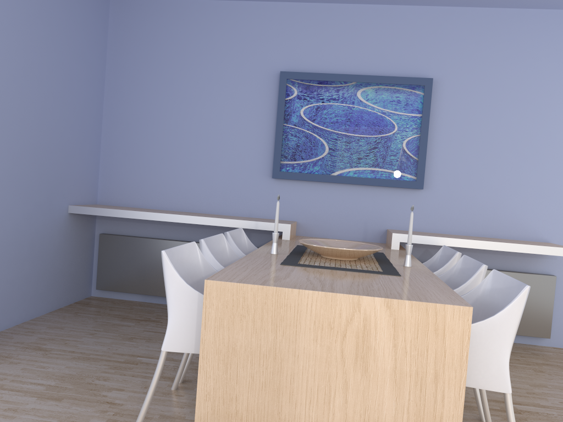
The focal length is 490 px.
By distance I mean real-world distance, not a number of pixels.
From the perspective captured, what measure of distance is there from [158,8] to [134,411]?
3.41 m

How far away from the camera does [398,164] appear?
400 cm

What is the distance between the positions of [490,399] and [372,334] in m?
1.41

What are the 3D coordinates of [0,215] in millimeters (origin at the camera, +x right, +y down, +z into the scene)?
(-1838, 31, 3186)

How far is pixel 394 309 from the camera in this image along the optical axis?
5.91ft

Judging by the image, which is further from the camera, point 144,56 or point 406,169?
point 144,56

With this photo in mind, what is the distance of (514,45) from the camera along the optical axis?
3.92 m

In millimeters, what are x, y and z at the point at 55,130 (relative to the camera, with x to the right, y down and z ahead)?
(-1719, -612, 3704)

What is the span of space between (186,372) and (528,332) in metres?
2.78

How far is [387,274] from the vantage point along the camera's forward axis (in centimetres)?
236

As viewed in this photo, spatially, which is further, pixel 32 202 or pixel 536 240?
pixel 536 240

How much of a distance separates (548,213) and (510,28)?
59.7 inches

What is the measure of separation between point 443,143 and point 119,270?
9.84 feet

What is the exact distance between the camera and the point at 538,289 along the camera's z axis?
3876 millimetres

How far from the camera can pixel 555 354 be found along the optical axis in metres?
3.74

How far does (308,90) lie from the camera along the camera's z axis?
4.08 metres

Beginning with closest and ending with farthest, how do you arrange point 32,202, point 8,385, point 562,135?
1. point 8,385
2. point 32,202
3. point 562,135

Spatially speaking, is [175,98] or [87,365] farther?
[175,98]

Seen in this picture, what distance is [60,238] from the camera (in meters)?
3.89

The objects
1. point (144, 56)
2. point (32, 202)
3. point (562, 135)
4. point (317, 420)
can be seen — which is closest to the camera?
point (317, 420)

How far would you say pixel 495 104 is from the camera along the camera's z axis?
395 cm

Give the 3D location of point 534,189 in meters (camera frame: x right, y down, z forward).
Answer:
(2.04, -0.17, 3.93)

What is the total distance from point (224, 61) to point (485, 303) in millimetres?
2978
